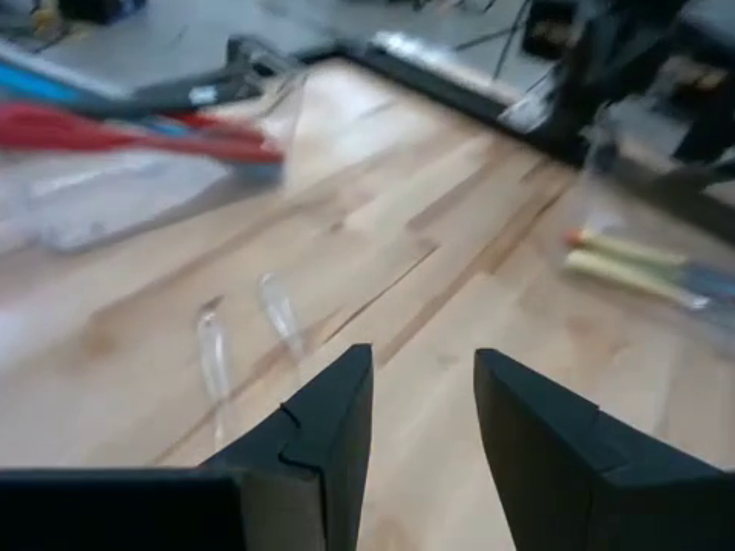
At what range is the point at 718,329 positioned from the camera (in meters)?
0.484

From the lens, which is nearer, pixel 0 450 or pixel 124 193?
pixel 0 450

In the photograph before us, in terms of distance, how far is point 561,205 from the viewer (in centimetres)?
63.2

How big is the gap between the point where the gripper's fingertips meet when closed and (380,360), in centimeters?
29.2

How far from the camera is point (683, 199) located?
615 mm

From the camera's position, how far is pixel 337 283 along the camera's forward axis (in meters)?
0.451

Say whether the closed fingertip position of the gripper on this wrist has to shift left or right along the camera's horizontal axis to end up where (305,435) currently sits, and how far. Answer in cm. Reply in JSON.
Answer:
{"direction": "left", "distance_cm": 2.1}

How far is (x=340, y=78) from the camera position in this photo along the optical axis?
80.4 centimetres

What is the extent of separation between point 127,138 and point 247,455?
41.7cm

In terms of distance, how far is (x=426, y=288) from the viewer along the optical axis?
1.560ft

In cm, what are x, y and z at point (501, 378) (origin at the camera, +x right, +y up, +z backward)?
(2.4, -1.9, -8.8)

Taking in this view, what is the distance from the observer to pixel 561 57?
0.514 m

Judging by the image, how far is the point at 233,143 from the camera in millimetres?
489

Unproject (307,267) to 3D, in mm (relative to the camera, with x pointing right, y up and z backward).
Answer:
(-55, 8, -459)

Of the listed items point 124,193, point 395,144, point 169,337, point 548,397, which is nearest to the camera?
point 548,397

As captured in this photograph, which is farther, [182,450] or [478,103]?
[478,103]

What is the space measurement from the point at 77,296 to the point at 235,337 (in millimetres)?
123

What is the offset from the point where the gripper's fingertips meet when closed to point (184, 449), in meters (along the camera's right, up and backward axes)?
(-0.128, -0.089, -0.202)

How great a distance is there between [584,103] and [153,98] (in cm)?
42.4

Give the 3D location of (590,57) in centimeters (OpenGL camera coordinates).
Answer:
(21.5, 21.0, -47.2)

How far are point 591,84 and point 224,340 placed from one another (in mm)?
412

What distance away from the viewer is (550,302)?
0.497 m

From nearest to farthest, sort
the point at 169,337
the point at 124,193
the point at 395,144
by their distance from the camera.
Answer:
1. the point at 169,337
2. the point at 124,193
3. the point at 395,144

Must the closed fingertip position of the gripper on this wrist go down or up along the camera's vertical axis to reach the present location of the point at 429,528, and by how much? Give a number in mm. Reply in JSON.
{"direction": "down", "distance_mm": 140}

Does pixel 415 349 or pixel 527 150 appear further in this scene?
pixel 527 150

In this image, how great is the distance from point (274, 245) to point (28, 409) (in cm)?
23.2

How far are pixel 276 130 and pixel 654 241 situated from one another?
477 mm
